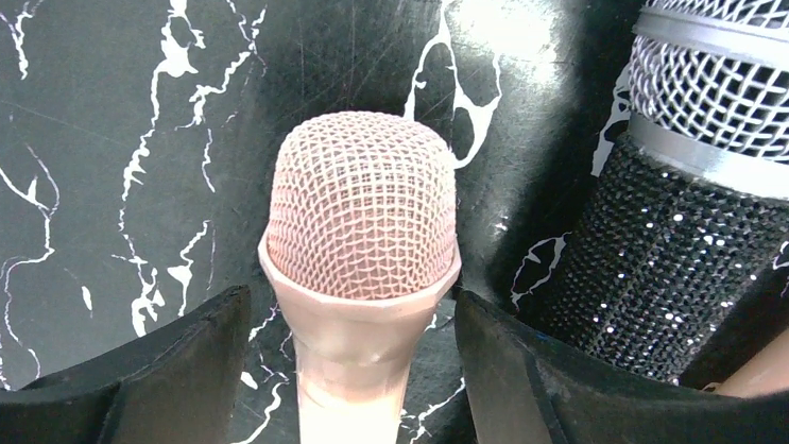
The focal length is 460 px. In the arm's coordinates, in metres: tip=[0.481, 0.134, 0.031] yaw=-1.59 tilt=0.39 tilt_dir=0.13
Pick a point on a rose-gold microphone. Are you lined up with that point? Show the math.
Rose-gold microphone: at (358, 251)
Going straight down, the gripper lands at: (350, 299)
Offset right in the picture: about 0.004 m
Offset up in the picture: about 0.039 m
Picture right, in the arm's axes = (cos(yaw), sin(yaw)) = (cos(-1.59), sin(-1.59)) = (-0.019, -1.000)
Picture up, in the arm's axes = (-sin(yaw), cos(yaw)) = (1.000, -0.019)
Move = offset right * picture right + offset up * picture up = 0.004 * (-0.019, -1.000) + 0.039 * (1.000, -0.019) = (0.039, -0.005) m
Goal = tip + move = (0.481, 0.134) + (0.039, -0.005) = (0.520, 0.129) m
Distance to move = sqrt(0.039^2 + (-0.005)^2) = 0.039 m
Lined up (within 0.02 m)? 0.039 >= 0.02, so no
